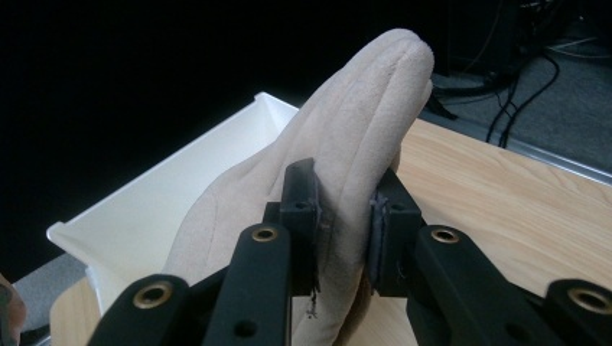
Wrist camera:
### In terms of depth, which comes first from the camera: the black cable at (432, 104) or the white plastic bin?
The white plastic bin

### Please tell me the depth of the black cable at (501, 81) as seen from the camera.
~1.423 m

